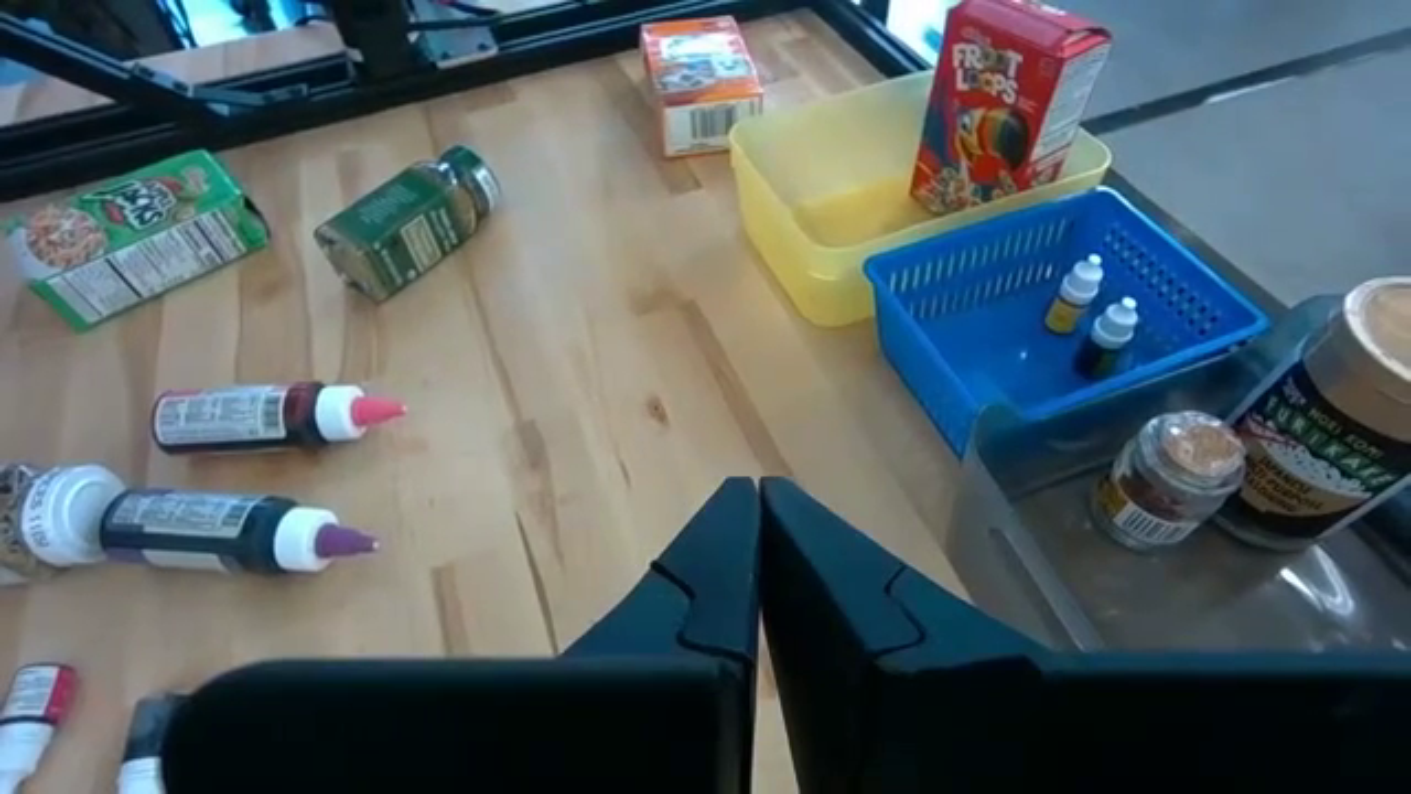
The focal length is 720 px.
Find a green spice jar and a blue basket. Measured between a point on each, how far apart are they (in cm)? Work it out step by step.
Green spice jar: at (408, 223), depth ≈ 42.6 cm
Blue basket: at (1072, 331), depth ≈ 39.4 cm
Offset across the image ≈ 38.4 cm
Depth offset = 42.6 − 39.4 = 3.2 cm
Distance = √(offset across the image² + depth offset²) = √(38.4² + 3.2²) = 38.5 cm
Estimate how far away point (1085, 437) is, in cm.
33.0
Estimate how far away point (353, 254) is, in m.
0.413
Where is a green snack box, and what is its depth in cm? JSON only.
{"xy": [122, 232], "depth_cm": 42.9}
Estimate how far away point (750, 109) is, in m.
0.495
